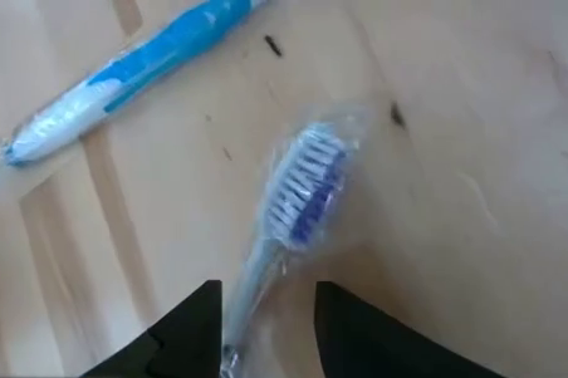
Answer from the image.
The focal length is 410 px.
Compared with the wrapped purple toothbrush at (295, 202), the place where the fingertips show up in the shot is lower.
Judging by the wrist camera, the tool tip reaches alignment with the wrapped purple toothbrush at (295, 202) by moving up.
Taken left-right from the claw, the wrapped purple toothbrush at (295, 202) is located 0.3 in to the right.
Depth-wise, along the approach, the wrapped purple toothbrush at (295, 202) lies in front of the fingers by 0.3 in.
